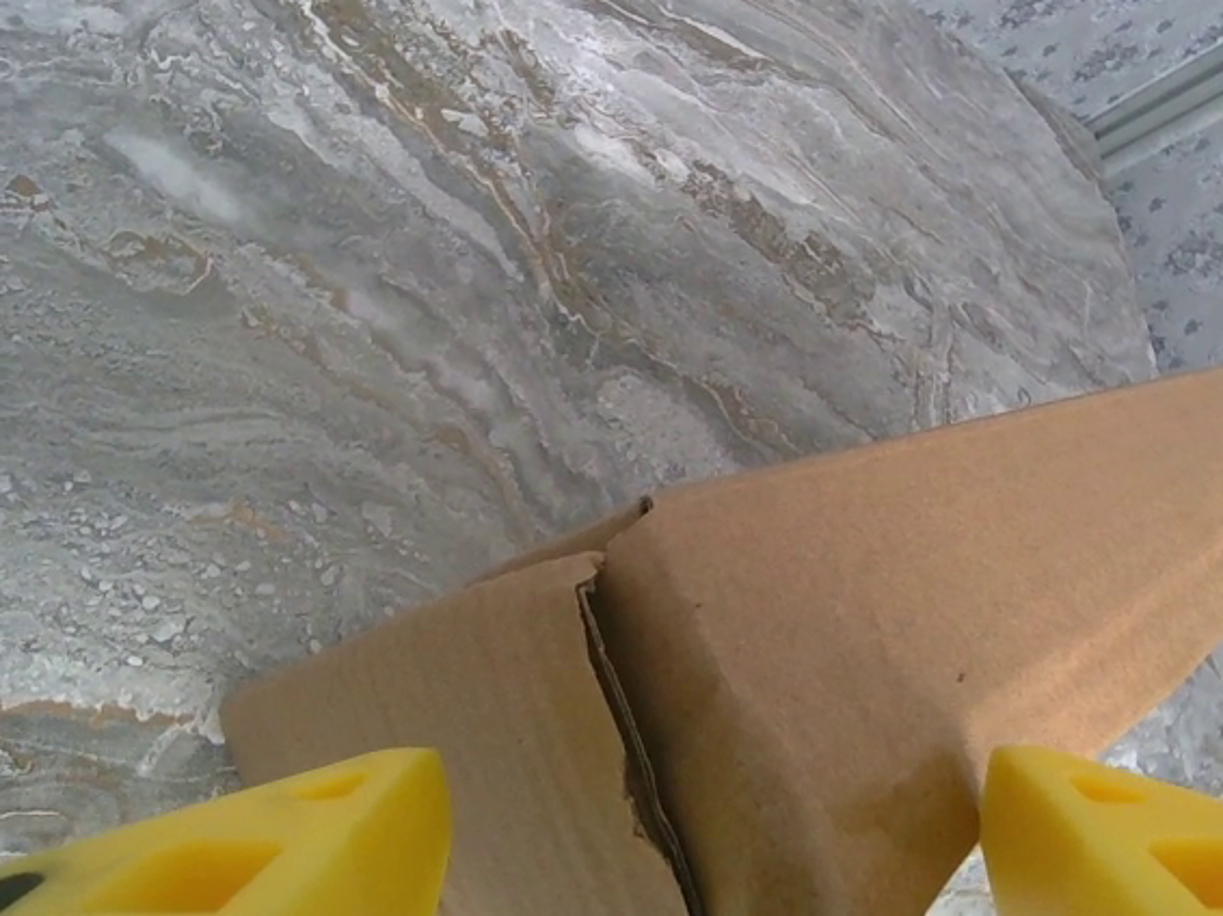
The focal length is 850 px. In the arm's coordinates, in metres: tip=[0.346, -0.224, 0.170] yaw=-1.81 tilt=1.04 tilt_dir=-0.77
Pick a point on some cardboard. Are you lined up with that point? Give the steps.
Cardboard: at (718, 735)
Spot straight below the gripper: (713, 795)
Error right in the picture ≈ -0.007 m
Error up in the picture ≈ 0.006 m
Picture right, in the arm's axes = (cos(yaw), sin(yaw)) = (cos(-1.81), sin(-1.81)) = (-0.237, -0.972)
Picture up, in the arm's axes = (-sin(yaw), cos(yaw)) = (0.972, -0.237)
Move = error right × picture right + error up × picture up = -0.007 × (-0.237, -0.972) + 0.006 × (0.972, -0.237) = (0.007, 0.005) m
Target = tip + move = (0.346, -0.224) + (0.007, 0.005) = (0.353, -0.219) m
Length of the move = √(0.007² + 0.005²) = 0.009 m
Lined up (within 0.02 m)? 0.009 < 0.02, so yes
